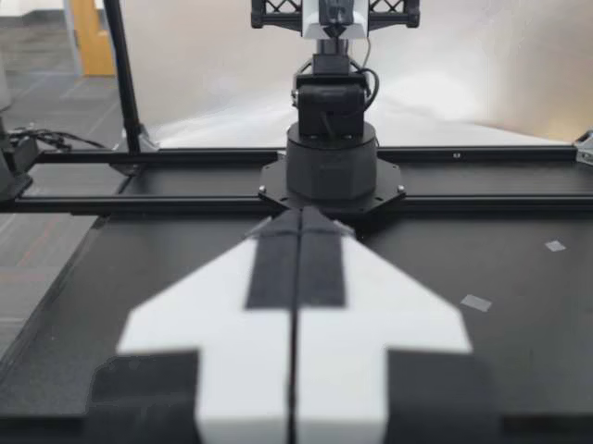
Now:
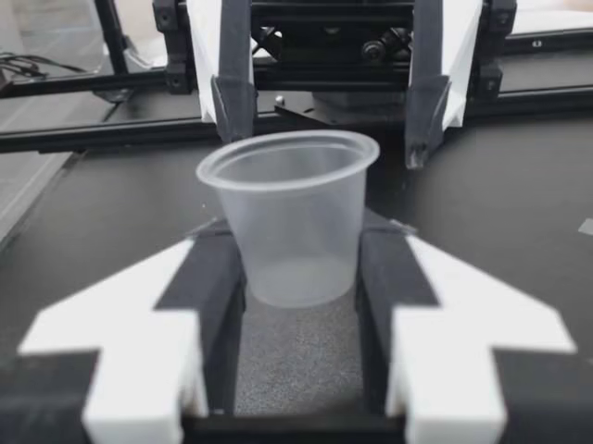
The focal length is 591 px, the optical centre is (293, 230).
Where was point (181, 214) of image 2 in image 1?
[187, 272]
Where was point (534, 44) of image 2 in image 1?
[454, 156]
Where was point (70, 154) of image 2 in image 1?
[96, 217]
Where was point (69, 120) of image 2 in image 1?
[92, 188]
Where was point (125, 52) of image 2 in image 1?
[139, 136]
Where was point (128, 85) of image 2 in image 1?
[138, 161]
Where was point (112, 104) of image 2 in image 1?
[126, 177]
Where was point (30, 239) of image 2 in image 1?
[75, 284]
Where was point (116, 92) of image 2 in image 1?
[129, 166]
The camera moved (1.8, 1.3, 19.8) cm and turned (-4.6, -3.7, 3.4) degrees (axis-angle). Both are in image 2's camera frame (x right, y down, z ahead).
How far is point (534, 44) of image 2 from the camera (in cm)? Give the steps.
Same point in image 1: (454, 156)
Lens distortion: small
Corrected for the turn = (454, 156) rotated by (4.6, 3.7, -3.4) degrees = (492, 94)
Parallax in y = 94 - 44 = 50 px
Pixels from centre = 94 - 230 = -136 px
Depth = (focal length * move down - pixels from centre * move ahead) / parallax = (591 * 1.3 - (-136) * 19.8) / 50 = (768.3 - (-2692.8)) / 50 = 3461.1 / 50 = 69.2 cm
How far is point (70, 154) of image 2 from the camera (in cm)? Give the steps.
Same point in image 1: (96, 217)
Lens distortion: small
Corrected for the turn = (96, 217) rotated by (4.6, 3.7, -3.4) degrees = (135, 181)
Parallax in x = 135 - 70 = 65 px
Pixels from centre = 135 - 293 = -158 px
Depth = (focal length * move right - pixels from centre * move ahead) / parallax = (591 * 1.8 - (-158) * 19.8) / 65 = (1063.8 - (-3128.4)) / 65 = 4192.2 / 65 = 64.5 cm
